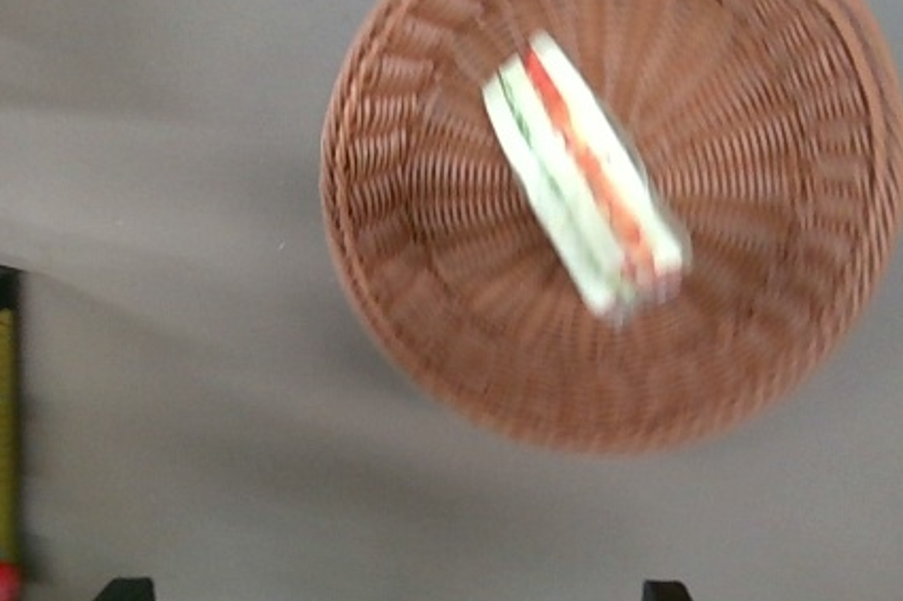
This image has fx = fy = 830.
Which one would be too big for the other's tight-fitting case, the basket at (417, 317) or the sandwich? The basket.
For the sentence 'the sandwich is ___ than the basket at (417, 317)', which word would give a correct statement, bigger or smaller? Smaller.
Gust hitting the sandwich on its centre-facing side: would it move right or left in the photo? Right.
